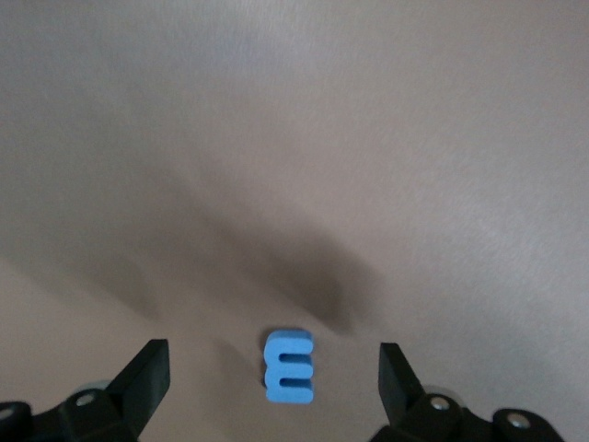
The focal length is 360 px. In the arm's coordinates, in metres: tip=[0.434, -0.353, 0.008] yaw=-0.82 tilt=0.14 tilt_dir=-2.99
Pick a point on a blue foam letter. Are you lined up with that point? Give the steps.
Blue foam letter: at (289, 347)
Going straight down, the gripper lands at: (277, 351)
Gap right in the picture ≈ 0.006 m
Gap up in the picture ≈ 0.002 m
Picture right, in the arm's axes = (cos(yaw), sin(yaw)) = (cos(-0.82), sin(-0.82)) = (0.682, -0.731)
Picture up, in the arm's axes = (-sin(yaw), cos(yaw)) = (0.731, 0.682)
Move = gap right × picture right + gap up × picture up = 0.006 × (0.682, -0.731) + 0.002 × (0.731, 0.682) = (0.006, -0.003) m
Target = tip + move = (0.434, -0.353) + (0.006, -0.003) = (0.440, -0.356) m
Length of the move = √(0.006² + (-0.003)²) = 0.007 m
Lined up (within 0.02 m)? 0.007 < 0.02, so yes
